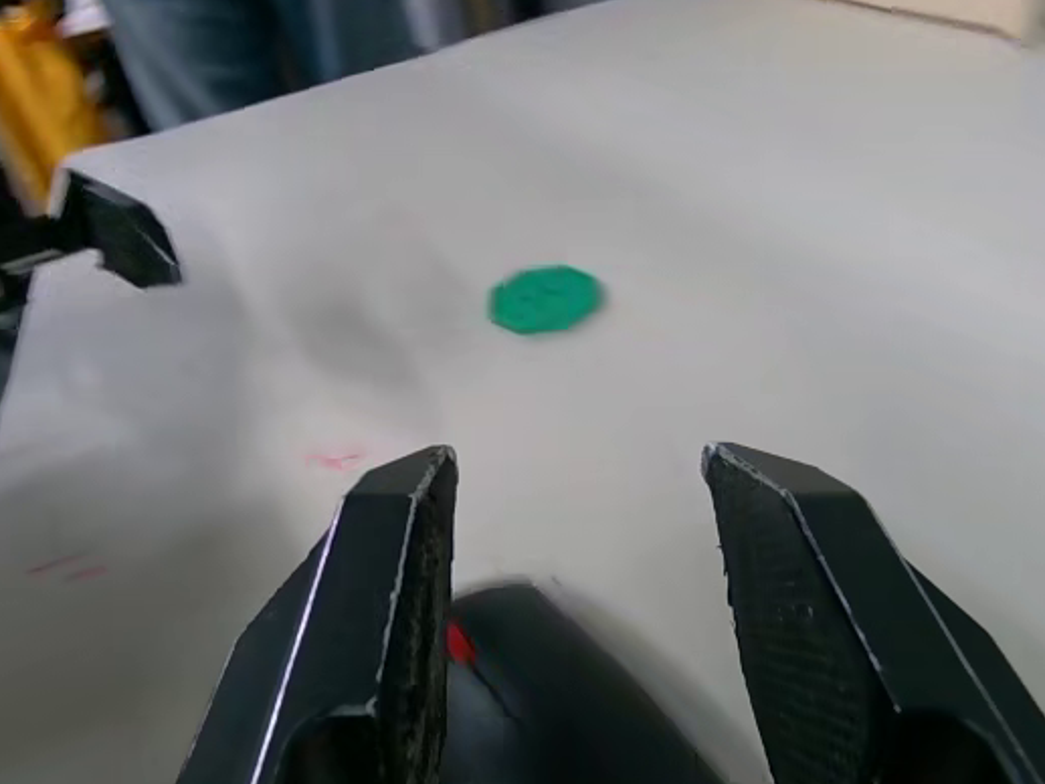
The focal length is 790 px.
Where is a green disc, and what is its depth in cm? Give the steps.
Position in the image: (540, 300)
Endpoints: (490, 307), (601, 291)
Span in the image = sqrt((601 - 490)^2 + (307 - 291)^2) = 112 px
Actual span ≈ 4.7 cm
Depth = focal length * actual span / span in the image = 790 * 4.7 / 112 = 33.2 cm
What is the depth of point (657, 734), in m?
0.165
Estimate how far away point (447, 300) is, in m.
0.368
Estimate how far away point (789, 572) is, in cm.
7.4
